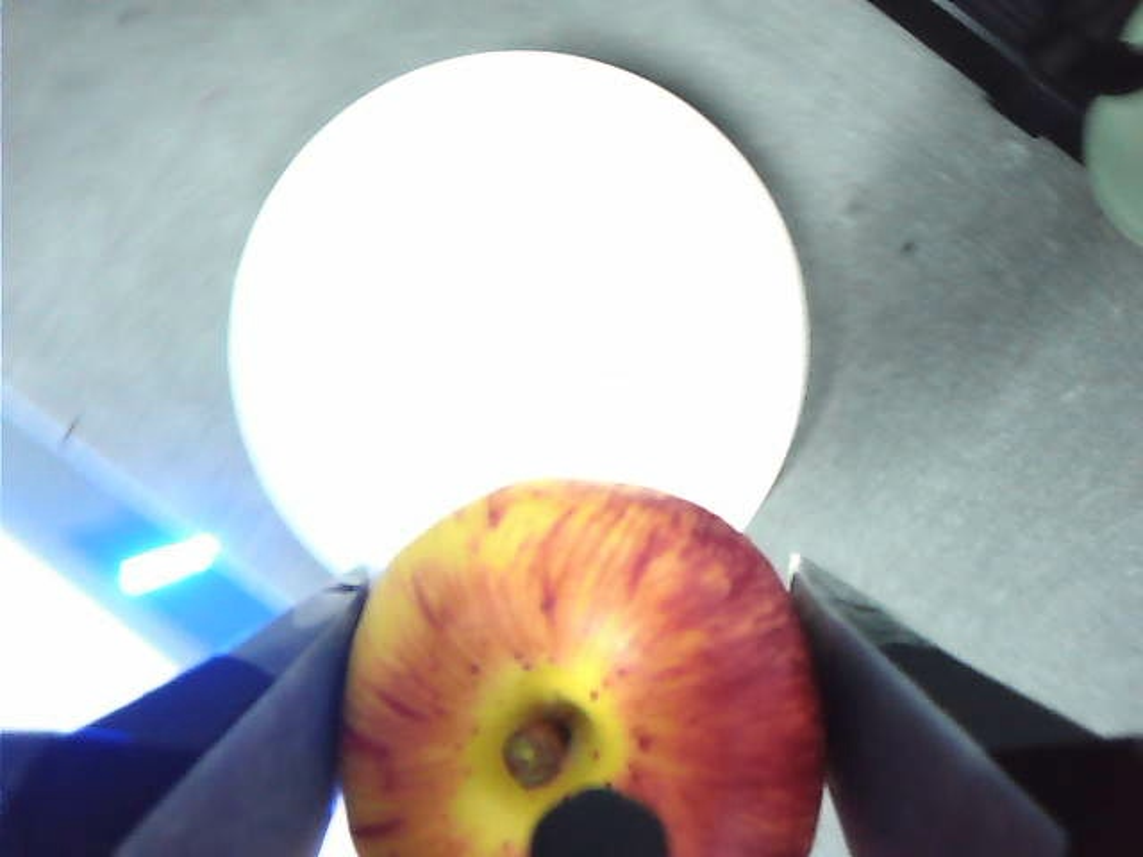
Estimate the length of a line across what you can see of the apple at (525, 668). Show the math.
Physical size: about 5.5 cm
Opposite edges: (349, 668), (808, 668)
Apparent size = 808 - 349 = 459 px
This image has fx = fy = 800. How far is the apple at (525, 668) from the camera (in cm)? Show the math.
Depth = focal length * physical size / apparent size = 800 * 5.5 / 459 = 9.6 cm
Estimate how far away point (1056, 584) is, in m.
0.301
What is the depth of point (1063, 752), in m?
0.071
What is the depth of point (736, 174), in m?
0.266
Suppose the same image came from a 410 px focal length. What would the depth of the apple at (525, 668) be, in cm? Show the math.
Depth = focal length * physical size / apparent size = 410 * 5.5 / 459 = 4.9 cm
